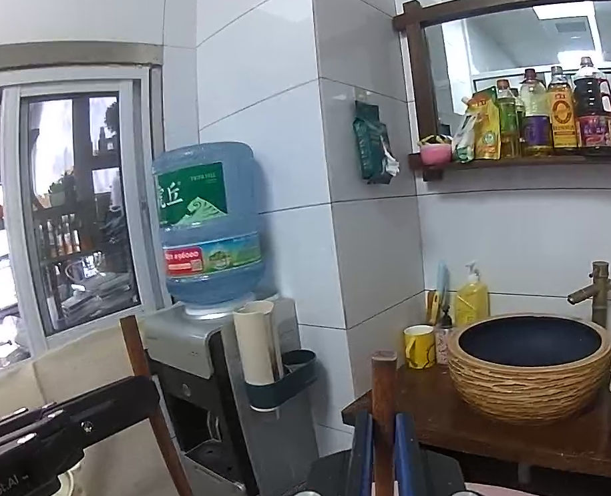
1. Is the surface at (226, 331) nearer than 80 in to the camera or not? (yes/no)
Yes.
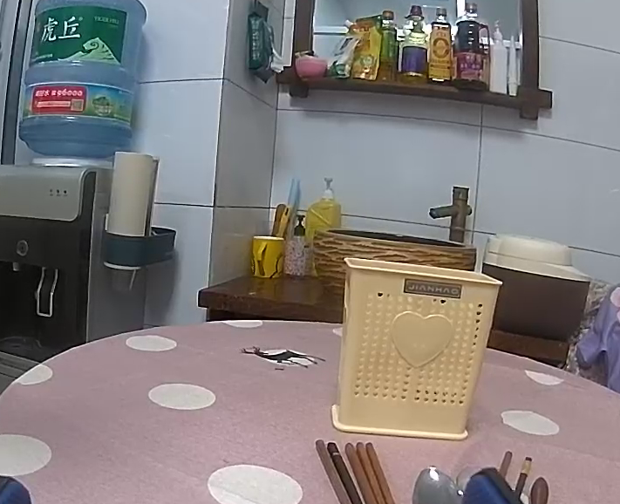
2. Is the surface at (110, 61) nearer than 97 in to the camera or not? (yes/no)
Yes.
